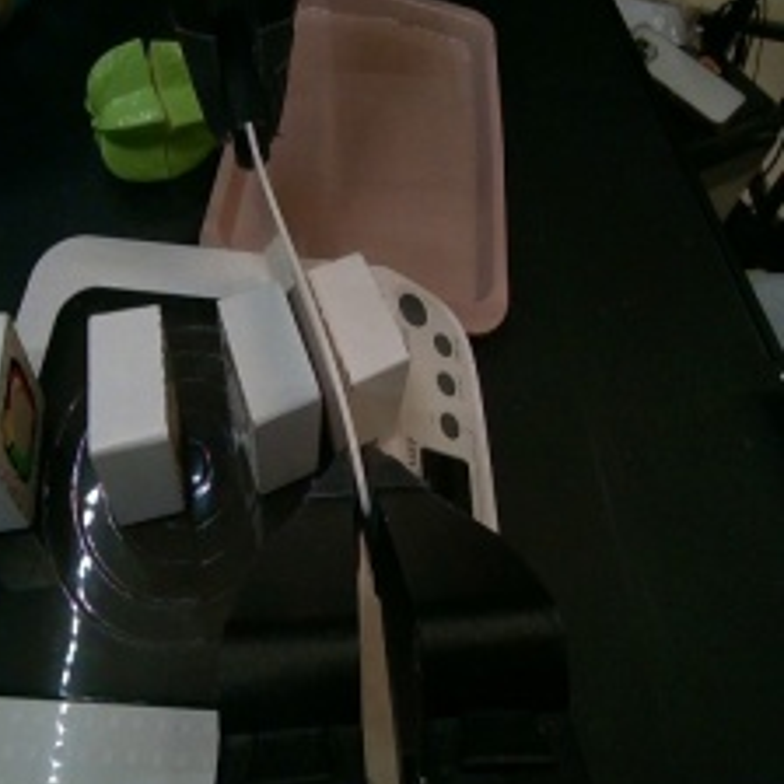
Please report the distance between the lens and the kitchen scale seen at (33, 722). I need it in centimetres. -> The depth is 14.9 cm.
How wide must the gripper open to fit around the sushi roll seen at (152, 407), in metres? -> I'd say 0.022 m.
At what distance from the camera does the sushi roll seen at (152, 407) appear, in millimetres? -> Looks like 149 mm.
